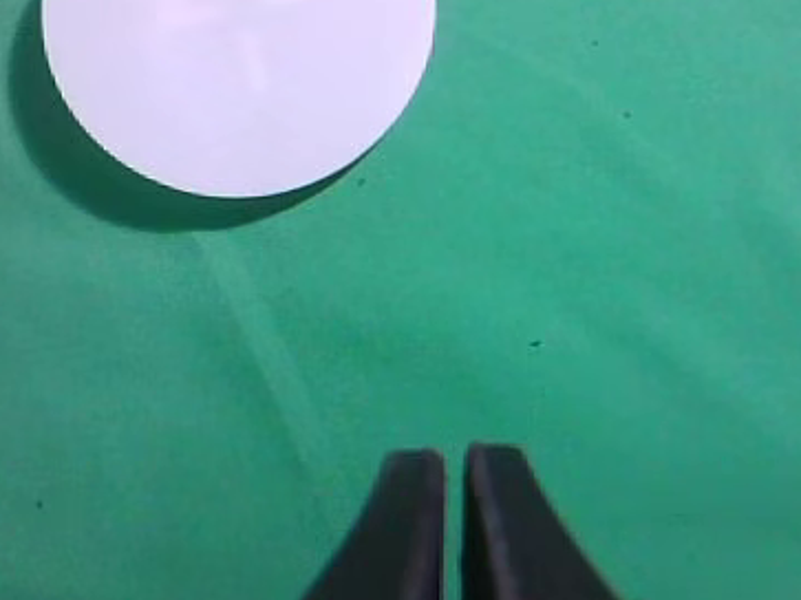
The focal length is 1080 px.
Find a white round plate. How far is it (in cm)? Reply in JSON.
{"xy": [239, 7], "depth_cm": 33.1}
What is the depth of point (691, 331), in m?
0.302
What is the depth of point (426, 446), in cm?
30.9
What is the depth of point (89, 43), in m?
0.331
